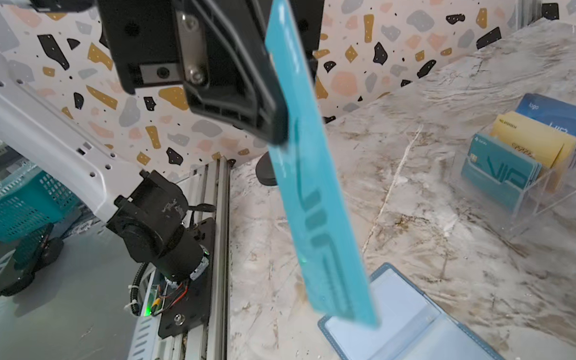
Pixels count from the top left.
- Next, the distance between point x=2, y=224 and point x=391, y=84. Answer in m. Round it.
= 0.94
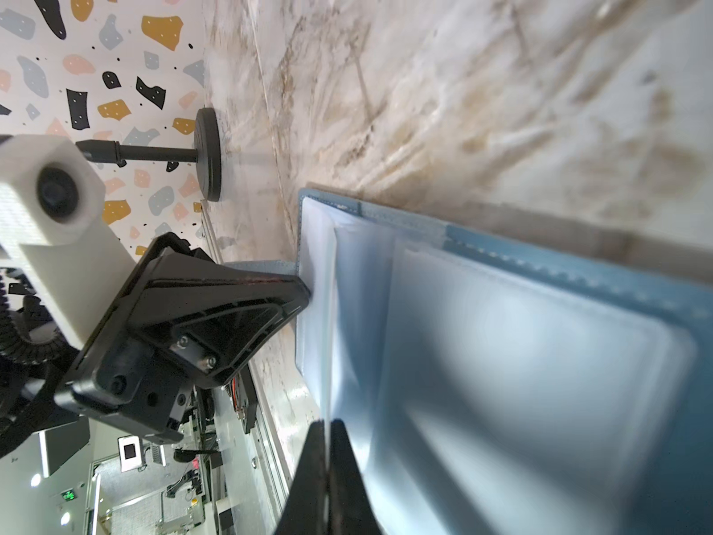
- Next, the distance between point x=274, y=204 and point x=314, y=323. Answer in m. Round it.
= 0.09
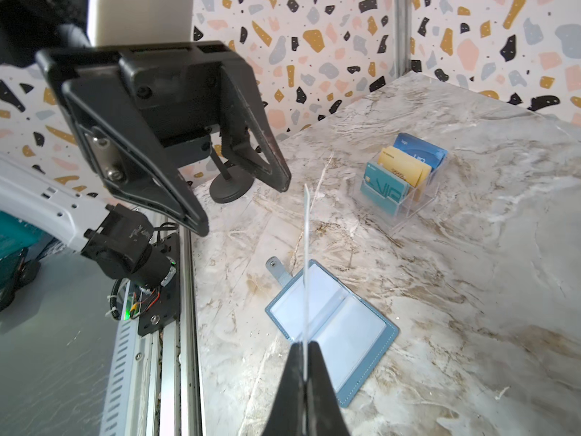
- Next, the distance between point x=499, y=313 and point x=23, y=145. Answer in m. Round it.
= 0.91
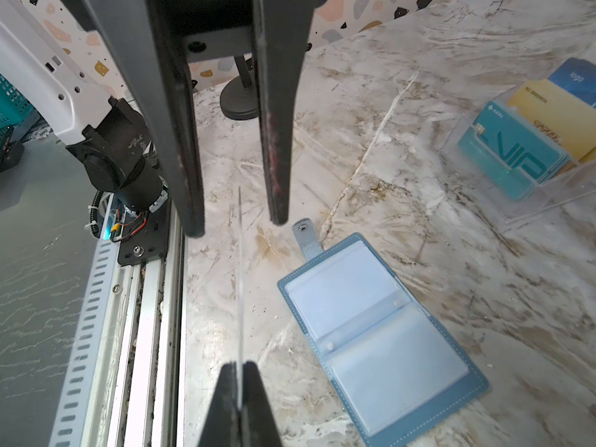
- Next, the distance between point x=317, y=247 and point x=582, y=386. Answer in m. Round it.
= 0.21
